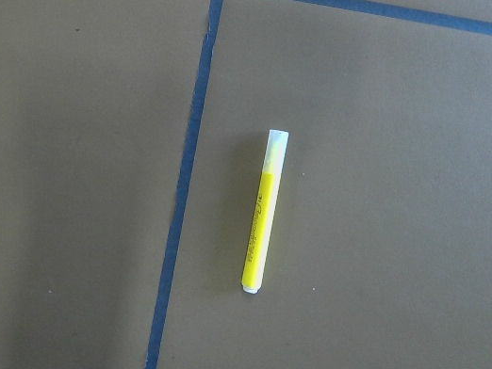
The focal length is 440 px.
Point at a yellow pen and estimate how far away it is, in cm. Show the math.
Location: (278, 137)
Edge pixels: (249, 292), (279, 131)
Span in the image = √((279 − 249)² + (292 − 131)²) = 164 px
Actual span ≈ 13.2 cm
Depth = focal length × actual span ÷ span in the image = 440 × 13.2 ÷ 164 = 35.4 cm
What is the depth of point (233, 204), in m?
0.361
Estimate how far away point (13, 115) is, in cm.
36.3
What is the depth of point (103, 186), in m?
0.362
